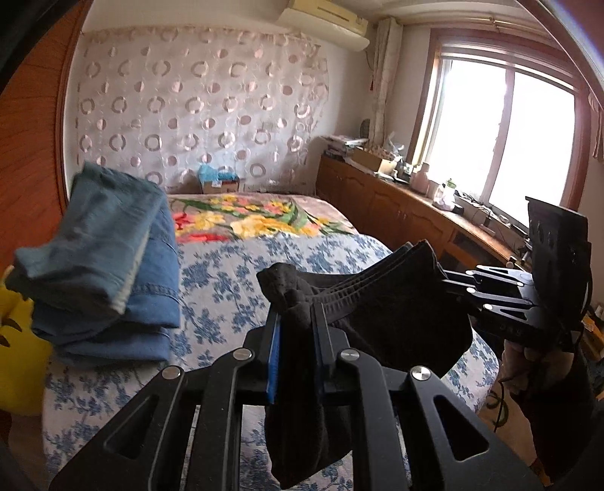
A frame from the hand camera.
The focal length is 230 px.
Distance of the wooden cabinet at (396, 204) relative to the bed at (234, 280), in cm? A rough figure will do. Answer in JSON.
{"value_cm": 148}
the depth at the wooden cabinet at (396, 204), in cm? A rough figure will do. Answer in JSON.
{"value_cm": 153}
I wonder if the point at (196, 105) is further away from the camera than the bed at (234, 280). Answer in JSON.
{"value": true}
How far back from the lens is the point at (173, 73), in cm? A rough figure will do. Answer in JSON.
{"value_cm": 121}
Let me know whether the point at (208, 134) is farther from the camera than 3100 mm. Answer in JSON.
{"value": false}
